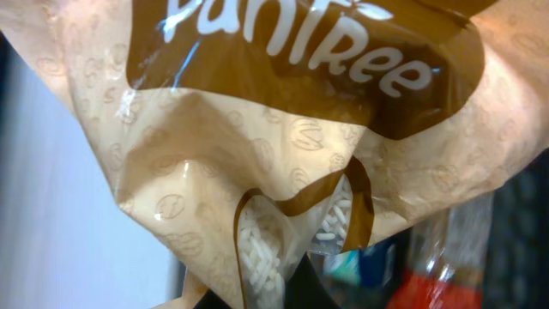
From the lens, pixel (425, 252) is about 31 cm away.
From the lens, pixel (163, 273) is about 36 cm away.
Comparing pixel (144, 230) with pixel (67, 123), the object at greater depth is pixel (144, 230).
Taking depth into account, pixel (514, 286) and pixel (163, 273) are 40 cm apart.
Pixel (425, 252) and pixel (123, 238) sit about 35 cm from each other.
